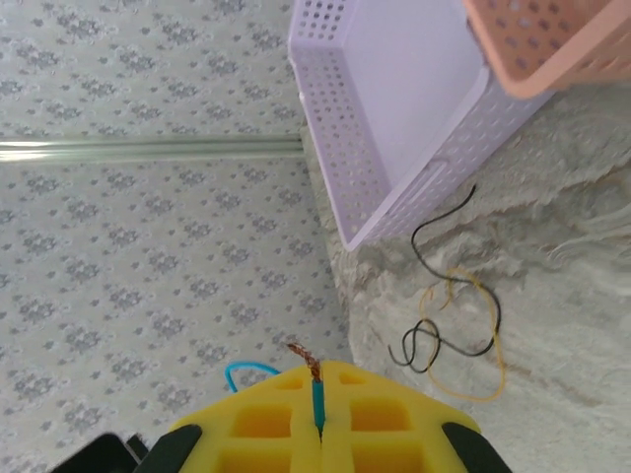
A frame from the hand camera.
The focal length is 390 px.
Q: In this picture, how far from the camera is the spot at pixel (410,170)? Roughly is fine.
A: Somewhere near 29 cm.
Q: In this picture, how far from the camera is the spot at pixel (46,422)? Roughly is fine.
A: Somewhere near 55 cm.
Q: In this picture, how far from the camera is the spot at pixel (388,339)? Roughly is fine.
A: Somewhere near 52 cm.
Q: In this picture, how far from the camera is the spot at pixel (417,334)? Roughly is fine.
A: Somewhere near 45 cm.
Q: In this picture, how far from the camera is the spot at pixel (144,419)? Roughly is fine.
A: Somewhere near 59 cm.
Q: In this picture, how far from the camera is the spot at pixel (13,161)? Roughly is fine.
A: Somewhere near 69 cm.
